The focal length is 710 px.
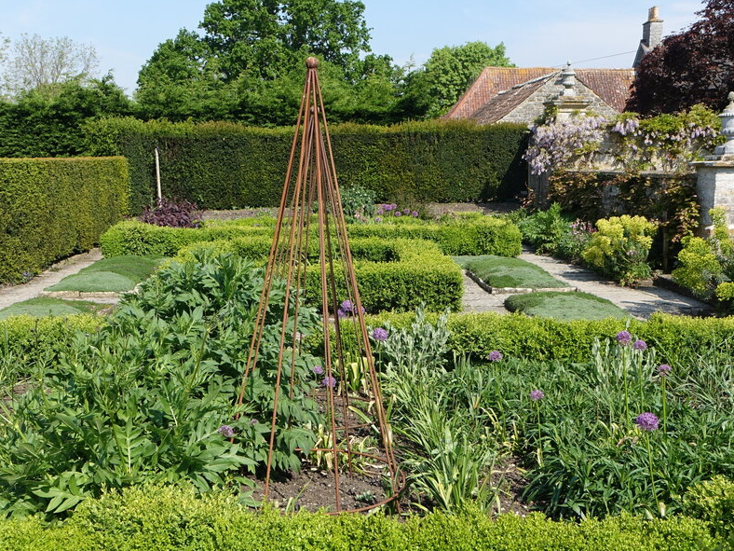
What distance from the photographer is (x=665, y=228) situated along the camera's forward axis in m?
11.0

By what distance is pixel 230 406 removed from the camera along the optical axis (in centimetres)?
368

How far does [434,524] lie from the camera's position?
2.82m

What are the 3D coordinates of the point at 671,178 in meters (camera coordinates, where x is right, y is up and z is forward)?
(4.71, 1.50, 11.11)

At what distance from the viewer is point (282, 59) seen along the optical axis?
36.2 meters

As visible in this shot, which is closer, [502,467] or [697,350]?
[502,467]

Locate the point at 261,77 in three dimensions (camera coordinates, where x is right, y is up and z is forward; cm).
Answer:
(-546, 1015, 3638)

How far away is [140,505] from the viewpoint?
276cm

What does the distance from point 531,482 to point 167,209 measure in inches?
580

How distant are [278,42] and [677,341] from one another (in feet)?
111

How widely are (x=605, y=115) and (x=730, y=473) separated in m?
20.5

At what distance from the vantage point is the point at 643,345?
167 inches

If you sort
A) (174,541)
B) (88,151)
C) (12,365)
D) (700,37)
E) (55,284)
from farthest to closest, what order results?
(700,37) → (88,151) → (55,284) → (12,365) → (174,541)

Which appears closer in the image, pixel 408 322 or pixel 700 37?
pixel 408 322

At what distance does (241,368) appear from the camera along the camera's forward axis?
3880 mm

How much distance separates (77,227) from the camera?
14.4m

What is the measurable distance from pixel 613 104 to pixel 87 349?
31.8m

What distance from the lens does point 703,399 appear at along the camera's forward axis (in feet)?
14.6

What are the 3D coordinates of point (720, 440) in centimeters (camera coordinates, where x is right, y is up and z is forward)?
(184, -86, 372)

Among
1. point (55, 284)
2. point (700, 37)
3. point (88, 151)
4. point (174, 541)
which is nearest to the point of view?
point (174, 541)

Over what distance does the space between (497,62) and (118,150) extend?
42604 millimetres

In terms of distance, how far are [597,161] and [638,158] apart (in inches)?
50.9

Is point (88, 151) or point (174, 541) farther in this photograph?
point (88, 151)
